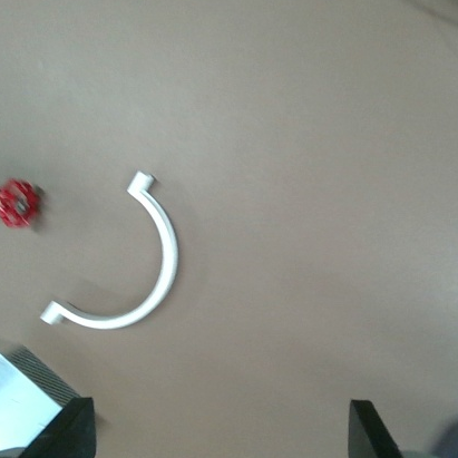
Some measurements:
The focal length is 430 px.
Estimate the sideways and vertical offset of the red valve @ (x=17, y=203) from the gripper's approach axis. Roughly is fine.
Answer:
In the gripper frame, pointing the fingers straight at the red valve @ (x=17, y=203) calls for a shift of 9 in to the left and 4 in up.
